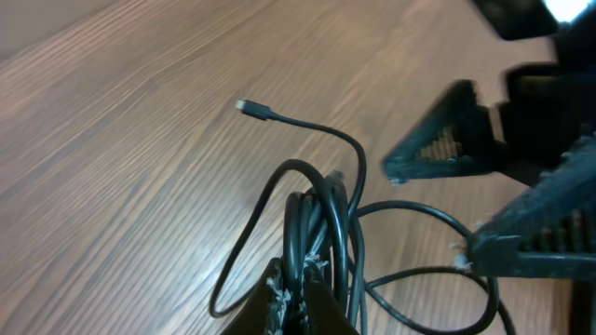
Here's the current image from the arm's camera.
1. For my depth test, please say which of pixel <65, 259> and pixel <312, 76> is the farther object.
pixel <312, 76>
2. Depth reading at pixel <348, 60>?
489 millimetres
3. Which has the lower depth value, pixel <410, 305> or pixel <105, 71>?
pixel <410, 305>
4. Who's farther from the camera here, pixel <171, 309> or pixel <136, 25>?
pixel <136, 25>
